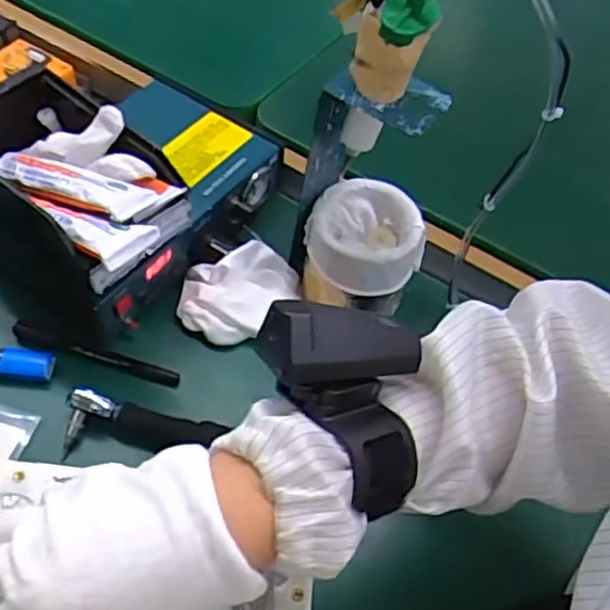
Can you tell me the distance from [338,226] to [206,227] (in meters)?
0.111

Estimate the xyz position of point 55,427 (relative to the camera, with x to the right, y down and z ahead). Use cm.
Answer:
(-18.6, 9.1, 53.8)

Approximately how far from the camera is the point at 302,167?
65.8 centimetres

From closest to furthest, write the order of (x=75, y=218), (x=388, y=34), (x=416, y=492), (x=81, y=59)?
1. (x=416, y=492)
2. (x=388, y=34)
3. (x=75, y=218)
4. (x=81, y=59)

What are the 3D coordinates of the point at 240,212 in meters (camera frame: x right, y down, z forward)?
(-0.056, -0.079, 0.619)

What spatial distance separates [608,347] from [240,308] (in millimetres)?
310

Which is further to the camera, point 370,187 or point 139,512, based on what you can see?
point 370,187

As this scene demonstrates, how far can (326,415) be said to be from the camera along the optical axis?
0.305 m

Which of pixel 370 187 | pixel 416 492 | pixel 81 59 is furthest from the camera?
pixel 81 59

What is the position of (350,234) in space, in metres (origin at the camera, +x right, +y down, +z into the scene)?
(0.036, -0.056, 0.565)

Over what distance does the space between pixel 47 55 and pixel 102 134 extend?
24.7cm

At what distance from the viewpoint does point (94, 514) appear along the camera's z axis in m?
0.282

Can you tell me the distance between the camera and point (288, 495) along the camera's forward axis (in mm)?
276

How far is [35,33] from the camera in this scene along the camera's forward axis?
2.413ft

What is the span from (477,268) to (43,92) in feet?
1.234

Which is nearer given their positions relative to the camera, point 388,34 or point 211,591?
point 211,591

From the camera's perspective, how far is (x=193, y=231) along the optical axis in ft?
1.924

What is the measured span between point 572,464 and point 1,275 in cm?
45.7

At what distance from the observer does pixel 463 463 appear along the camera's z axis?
31.2 centimetres

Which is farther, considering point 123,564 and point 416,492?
point 416,492

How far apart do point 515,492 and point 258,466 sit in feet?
0.431

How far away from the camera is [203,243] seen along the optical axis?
0.595 metres

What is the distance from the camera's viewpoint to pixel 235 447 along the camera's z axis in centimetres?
29.3
